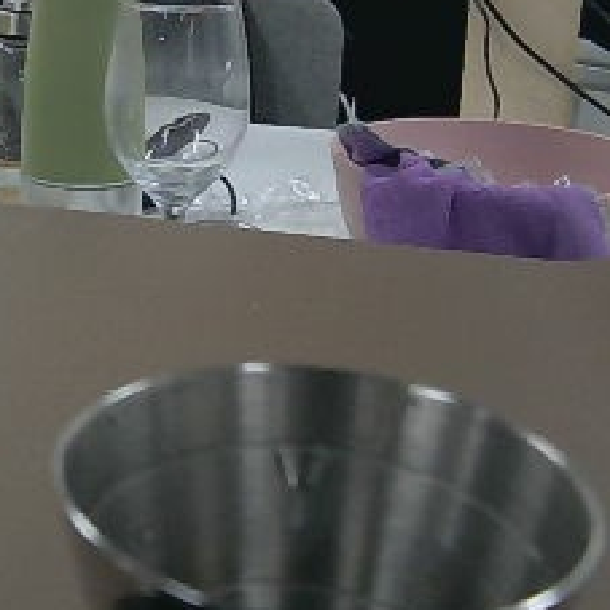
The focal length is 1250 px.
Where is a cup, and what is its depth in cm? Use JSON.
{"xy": [334, 562], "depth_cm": 13.4}
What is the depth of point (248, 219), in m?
0.91
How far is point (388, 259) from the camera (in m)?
0.53
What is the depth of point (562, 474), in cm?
11.6
